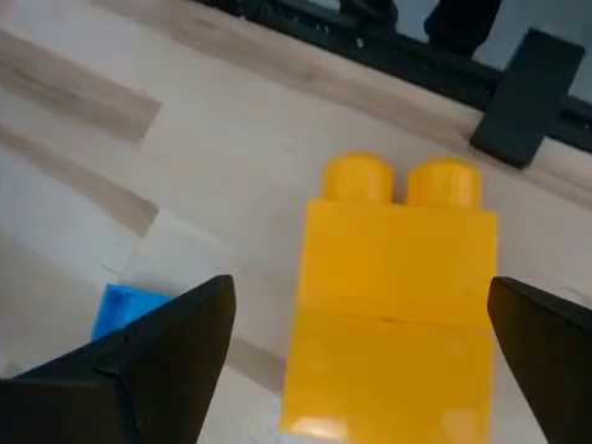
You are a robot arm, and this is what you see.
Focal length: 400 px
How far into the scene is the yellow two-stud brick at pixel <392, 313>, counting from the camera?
0.13 m
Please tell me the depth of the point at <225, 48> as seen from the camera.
0.20 m
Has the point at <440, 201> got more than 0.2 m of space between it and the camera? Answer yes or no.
No
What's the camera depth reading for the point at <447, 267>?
0.13 m
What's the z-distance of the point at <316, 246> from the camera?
0.14 m
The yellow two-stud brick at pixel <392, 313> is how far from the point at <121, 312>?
0.11 m
